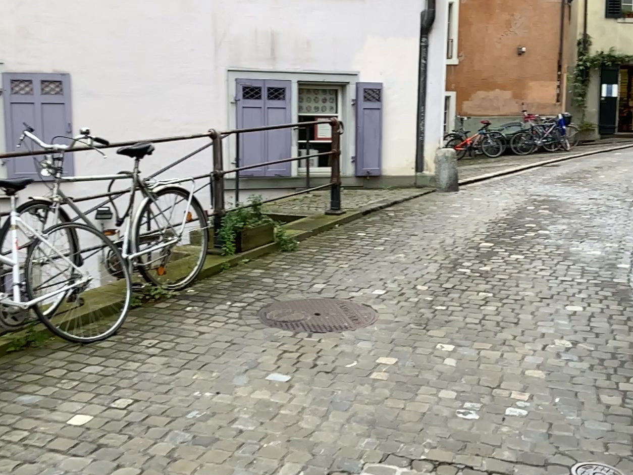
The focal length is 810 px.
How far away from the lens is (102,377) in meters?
3.71

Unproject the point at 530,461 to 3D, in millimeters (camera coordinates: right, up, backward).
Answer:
(782, -818, -2970)

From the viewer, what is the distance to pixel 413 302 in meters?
4.98

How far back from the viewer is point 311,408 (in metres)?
3.40

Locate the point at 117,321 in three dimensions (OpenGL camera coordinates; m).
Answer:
(-1.12, -0.47, -4.50)

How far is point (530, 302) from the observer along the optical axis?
4.97 metres

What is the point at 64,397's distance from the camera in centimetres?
348

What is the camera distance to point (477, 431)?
3.22 meters

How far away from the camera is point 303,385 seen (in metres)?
3.65

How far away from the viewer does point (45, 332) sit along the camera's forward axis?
430 centimetres

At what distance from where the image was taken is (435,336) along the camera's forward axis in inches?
171
